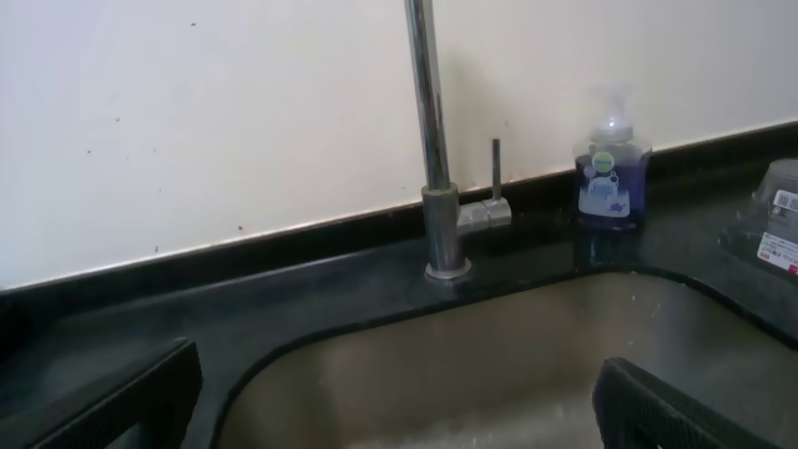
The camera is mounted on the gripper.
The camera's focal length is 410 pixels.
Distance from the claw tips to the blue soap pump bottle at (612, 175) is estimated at 0.348 m.
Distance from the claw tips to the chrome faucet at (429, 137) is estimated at 0.256 m.
